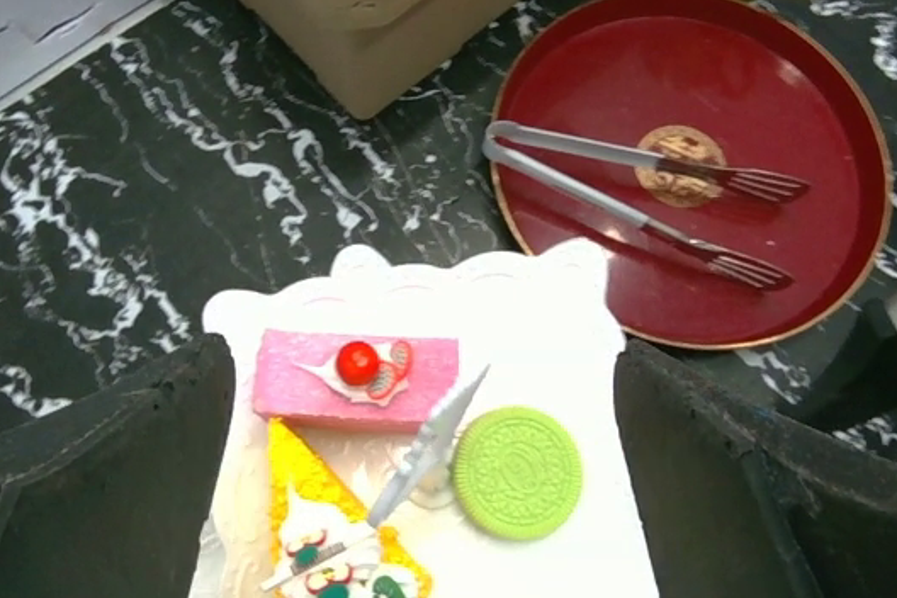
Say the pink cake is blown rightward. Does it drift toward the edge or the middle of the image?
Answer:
the middle
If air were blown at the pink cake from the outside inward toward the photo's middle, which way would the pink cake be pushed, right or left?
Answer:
right
